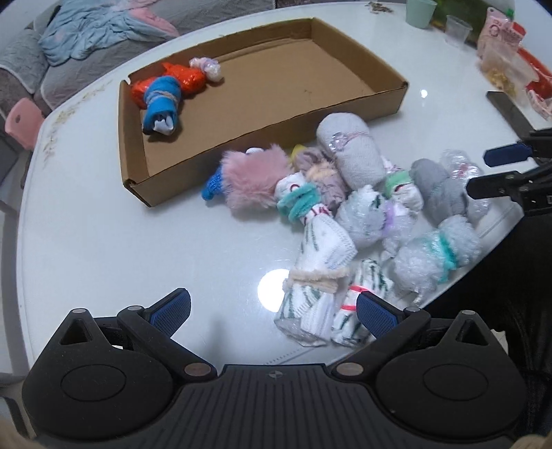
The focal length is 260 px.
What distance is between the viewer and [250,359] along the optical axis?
0.187m

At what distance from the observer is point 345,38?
0.901 feet

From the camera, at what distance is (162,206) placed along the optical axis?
249 millimetres

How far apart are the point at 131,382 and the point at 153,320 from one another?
0.049 meters

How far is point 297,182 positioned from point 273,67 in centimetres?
23.3

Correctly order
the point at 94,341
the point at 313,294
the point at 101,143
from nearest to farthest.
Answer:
the point at 94,341 → the point at 313,294 → the point at 101,143

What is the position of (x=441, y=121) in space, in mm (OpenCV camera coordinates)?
(224, -151, 271)

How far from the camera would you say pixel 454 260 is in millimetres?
166

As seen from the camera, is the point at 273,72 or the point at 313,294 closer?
the point at 313,294

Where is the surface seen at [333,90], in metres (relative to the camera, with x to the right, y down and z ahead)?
(0.076, -0.185, 0.293)

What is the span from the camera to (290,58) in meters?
0.327

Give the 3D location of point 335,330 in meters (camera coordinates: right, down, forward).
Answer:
(0.042, 0.070, 0.170)

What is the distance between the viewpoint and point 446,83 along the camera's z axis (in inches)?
12.03

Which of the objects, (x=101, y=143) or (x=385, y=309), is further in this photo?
(x=101, y=143)

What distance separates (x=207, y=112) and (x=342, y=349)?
0.977 feet

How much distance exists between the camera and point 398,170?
0.211 metres

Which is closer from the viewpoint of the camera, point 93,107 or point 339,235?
point 339,235

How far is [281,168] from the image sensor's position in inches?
8.16

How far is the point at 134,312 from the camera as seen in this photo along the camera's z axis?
0.087m

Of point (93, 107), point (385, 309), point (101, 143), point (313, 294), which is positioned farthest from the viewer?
point (93, 107)

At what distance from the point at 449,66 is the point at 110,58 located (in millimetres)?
1199

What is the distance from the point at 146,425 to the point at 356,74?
395 millimetres

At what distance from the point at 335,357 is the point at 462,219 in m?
0.155
